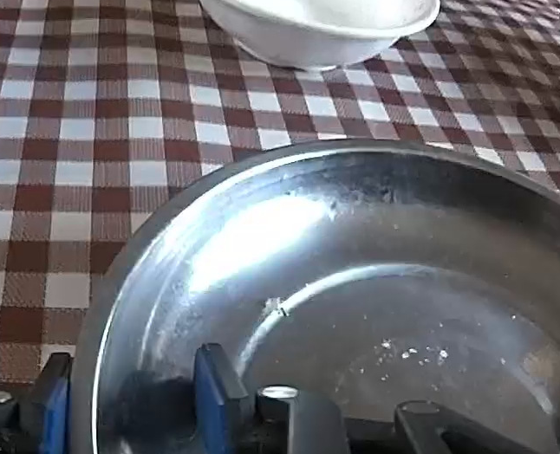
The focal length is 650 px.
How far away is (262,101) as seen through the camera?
1.060ft

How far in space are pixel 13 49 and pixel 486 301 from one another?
0.26 meters

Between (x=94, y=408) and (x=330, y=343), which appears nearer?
(x=94, y=408)

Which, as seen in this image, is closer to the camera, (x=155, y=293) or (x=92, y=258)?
(x=155, y=293)

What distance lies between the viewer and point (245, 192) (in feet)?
0.62

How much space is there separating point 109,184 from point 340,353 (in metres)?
0.12

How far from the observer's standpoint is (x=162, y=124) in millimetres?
288

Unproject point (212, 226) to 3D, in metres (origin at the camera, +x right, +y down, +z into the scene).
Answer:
(-0.019, 0.000, 0.182)

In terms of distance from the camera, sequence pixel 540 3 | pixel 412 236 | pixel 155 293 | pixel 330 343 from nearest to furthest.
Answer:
pixel 155 293, pixel 330 343, pixel 412 236, pixel 540 3

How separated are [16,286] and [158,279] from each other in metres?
0.08

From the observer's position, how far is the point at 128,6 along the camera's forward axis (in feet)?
1.17

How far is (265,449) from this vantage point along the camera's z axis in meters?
0.10

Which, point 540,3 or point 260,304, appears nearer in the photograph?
point 260,304

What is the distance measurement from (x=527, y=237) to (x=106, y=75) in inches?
8.28

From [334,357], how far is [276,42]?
18.1cm

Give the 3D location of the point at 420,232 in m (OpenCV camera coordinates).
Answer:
(0.048, 0.002, 0.219)

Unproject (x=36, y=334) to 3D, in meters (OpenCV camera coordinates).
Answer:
(-0.080, 0.037, 0.202)

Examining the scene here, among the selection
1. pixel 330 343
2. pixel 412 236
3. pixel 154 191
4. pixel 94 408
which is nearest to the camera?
pixel 94 408

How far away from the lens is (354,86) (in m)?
0.35

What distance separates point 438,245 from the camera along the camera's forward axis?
0.22m

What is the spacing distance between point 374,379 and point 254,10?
0.590 feet

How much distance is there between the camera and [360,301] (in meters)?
0.20

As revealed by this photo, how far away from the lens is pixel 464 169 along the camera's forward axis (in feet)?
0.72
